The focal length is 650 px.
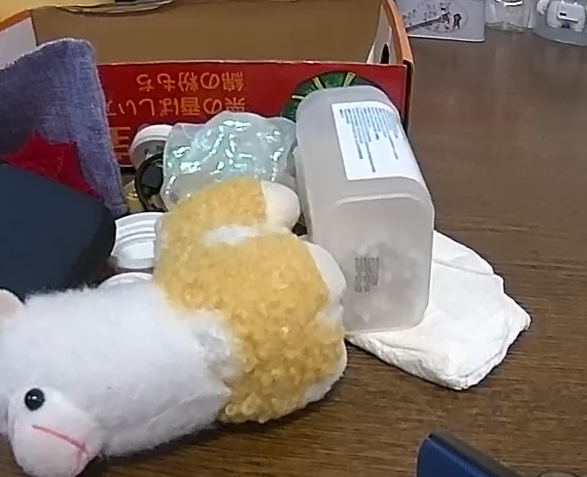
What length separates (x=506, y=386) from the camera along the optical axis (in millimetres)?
231

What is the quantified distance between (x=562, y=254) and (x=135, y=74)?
24.4 centimetres

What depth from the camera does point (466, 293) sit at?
10.17 inches

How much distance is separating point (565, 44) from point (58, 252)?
0.69 m

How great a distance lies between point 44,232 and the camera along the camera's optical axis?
9.94 inches

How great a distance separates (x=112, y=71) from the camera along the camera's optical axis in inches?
13.51

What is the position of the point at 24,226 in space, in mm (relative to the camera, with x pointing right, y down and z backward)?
(-111, -6, -254)

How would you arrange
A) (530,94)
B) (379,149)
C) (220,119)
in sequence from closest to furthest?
(379,149), (220,119), (530,94)

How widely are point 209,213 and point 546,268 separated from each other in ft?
0.56

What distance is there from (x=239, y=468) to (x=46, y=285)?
105 millimetres

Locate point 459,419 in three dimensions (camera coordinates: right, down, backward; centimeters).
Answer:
(5.9, 6.2, -21.7)

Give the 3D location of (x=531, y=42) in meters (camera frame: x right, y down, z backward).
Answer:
(0.289, -0.235, -0.719)

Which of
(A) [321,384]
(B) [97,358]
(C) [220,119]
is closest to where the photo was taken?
(B) [97,358]

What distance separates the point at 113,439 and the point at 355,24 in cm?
45.1

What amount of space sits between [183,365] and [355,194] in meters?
0.08

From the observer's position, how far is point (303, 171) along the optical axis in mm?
247

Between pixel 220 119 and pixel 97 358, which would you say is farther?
pixel 220 119

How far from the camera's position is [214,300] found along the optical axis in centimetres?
18.6

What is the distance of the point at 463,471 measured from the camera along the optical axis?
0.12 metres

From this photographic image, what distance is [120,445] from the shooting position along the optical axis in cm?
18.2

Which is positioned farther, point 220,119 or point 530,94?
point 530,94

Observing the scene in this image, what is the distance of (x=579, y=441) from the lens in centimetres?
20.6

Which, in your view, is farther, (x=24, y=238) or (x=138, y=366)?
(x=24, y=238)
